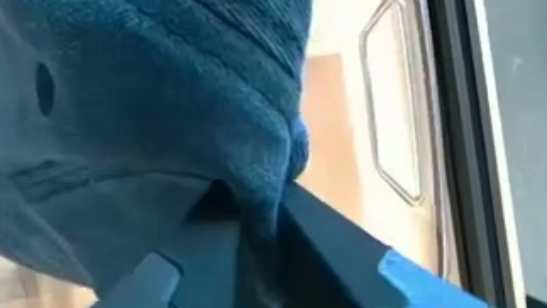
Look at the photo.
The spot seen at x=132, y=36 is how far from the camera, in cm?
Somewhere near 9.2 centimetres.
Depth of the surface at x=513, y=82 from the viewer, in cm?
It's roughly 136.3 centimetres from the lens.
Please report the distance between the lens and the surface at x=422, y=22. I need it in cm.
About 31.0 centimetres from the camera.
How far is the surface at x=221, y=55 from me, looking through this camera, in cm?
Estimated at 9.1 centimetres.
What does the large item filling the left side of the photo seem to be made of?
It seems to be made of soft fabric.
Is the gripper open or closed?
It looks closed, or nearly so, with the item pinched between its jaws.
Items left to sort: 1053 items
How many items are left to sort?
1053 items
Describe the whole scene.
A large, dark blue, soft item fills much of the left side and appears to be held by a gripper with dark jaws at the bottom. Behind it on the right are a pale panel with a rounded rectangular outline and a dark strip running along its edge. Warm brown and cream surfaces show in the background, and the view is somewhat blurry.
